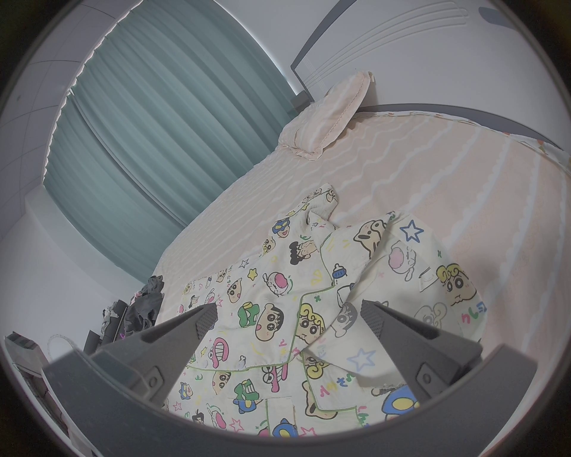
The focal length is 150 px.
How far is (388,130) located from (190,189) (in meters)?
1.632

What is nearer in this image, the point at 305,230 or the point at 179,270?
the point at 305,230

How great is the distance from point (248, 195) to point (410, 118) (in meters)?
0.681

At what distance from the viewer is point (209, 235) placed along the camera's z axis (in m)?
0.662

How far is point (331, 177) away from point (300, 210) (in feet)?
0.445

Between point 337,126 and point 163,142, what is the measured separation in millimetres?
1505

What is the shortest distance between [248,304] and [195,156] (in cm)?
148.7

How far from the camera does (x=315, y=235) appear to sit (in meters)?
0.224

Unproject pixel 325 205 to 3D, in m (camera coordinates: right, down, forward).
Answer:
(0.077, -0.045, 0.287)

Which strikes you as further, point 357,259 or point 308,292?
point 308,292

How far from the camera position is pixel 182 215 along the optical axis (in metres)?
1.504

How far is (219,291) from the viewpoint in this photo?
1.046 feet

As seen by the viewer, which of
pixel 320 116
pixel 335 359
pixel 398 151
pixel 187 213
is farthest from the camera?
pixel 187 213

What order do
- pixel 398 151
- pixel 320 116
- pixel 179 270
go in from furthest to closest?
pixel 179 270 → pixel 320 116 → pixel 398 151

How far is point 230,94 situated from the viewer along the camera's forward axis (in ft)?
3.346

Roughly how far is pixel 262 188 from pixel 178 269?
0.556 m

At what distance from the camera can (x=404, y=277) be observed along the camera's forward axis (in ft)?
0.442

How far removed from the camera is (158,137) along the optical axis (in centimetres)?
103.7

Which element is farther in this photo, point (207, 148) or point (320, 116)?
point (207, 148)

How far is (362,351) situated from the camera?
11.5cm

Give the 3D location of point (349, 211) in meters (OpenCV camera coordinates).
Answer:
(0.113, -0.031, 0.258)

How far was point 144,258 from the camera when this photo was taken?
1695mm

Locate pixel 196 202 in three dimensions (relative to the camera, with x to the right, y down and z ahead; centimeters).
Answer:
(-93.4, -27.5, 147.5)
